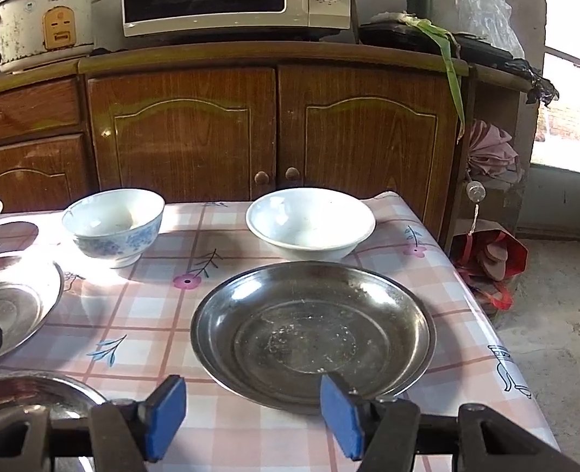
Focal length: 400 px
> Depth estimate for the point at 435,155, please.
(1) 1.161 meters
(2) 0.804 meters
(2) 0.804 meters
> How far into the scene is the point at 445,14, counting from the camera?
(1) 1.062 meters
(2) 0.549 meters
(1) 1.062 meters
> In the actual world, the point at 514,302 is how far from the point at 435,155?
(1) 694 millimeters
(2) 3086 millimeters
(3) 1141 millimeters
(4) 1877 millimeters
(1) 694 millimeters
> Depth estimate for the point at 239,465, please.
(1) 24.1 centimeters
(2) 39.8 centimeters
(1) 24.1 centimeters
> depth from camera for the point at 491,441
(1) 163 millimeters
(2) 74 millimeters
(2) 74 millimeters
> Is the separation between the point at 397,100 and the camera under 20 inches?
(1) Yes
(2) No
(2) No
